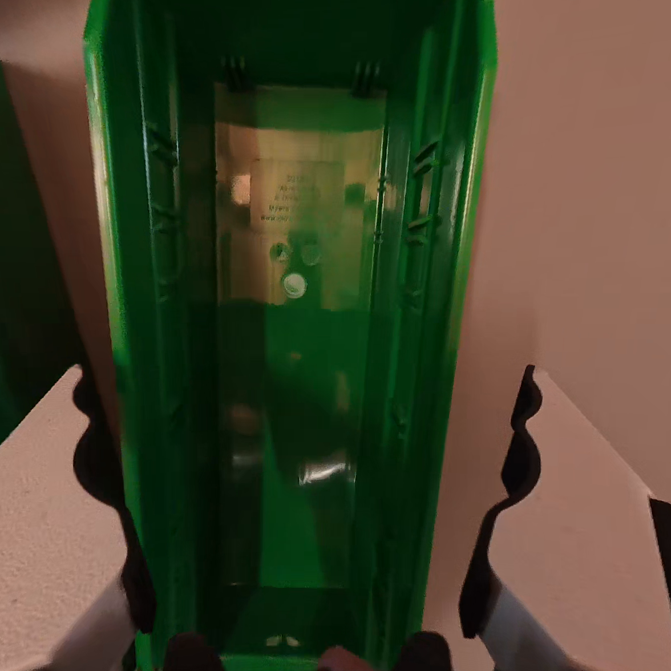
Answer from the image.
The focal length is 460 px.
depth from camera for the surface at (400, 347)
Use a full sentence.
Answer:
The camera sees the surface at (400, 347) at a depth of 7.1 in.
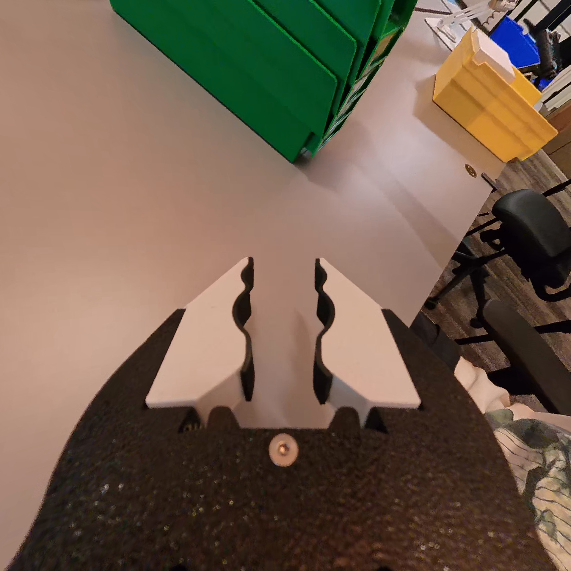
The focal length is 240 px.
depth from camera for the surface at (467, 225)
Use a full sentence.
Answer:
The camera sees the surface at (467, 225) at a depth of 16.5 in.
